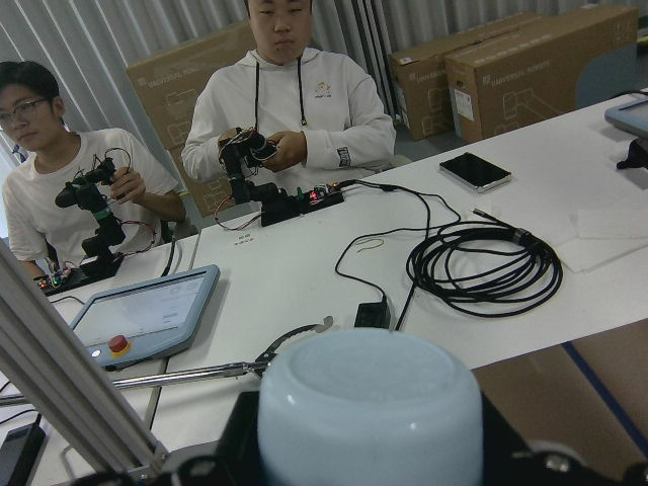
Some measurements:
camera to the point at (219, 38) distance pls Approximately 100.8 in.
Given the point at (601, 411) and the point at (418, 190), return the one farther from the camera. The point at (418, 190) lies farther out.
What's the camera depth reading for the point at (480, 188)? Around 36.7 in.
